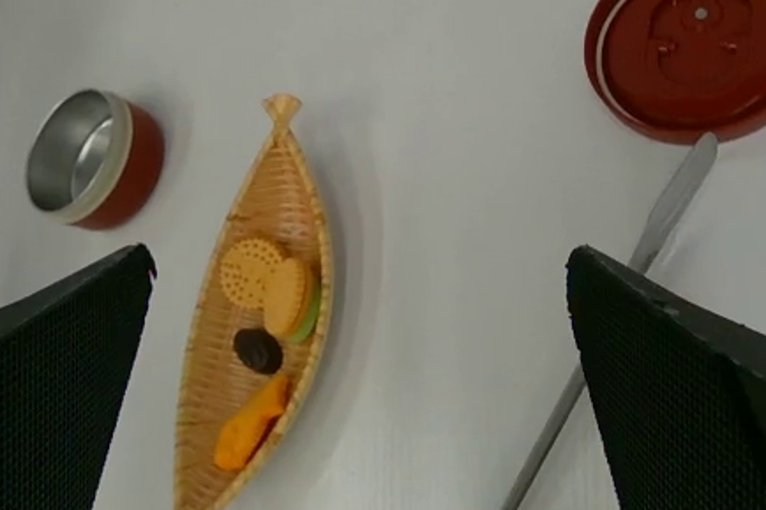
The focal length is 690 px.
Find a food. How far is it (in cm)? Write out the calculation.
Pixel: (242, 433)
Endpoints: (218, 467), (283, 377)
Apparent size = √((283 − 218)² + (467 − 377)²) = 111 px
True size ≈ 6.5 cm
Distance from the camera = focal length × true size ÷ apparent size = 690 × 6.5 ÷ 111 = 40.4 cm
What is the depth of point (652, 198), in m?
0.36
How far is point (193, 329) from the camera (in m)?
0.46
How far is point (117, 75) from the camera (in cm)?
65.7
